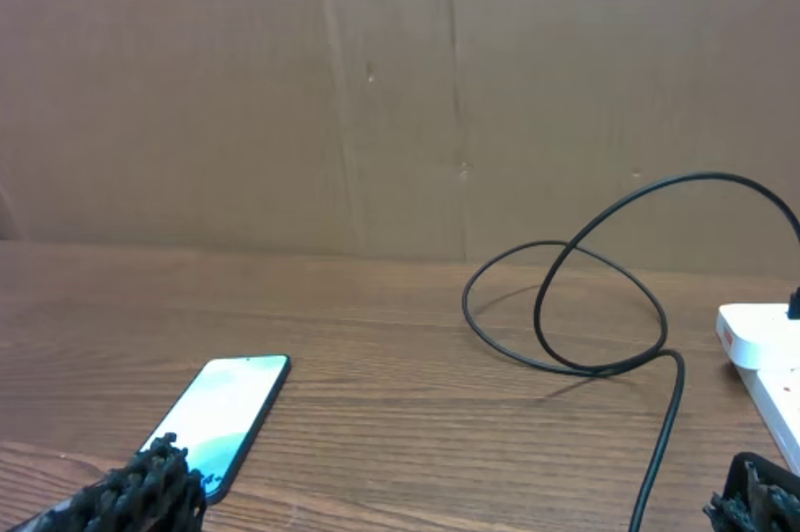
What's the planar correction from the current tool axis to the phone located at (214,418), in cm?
left: 19.0 / down: 18.2
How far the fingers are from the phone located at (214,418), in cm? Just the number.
35.7
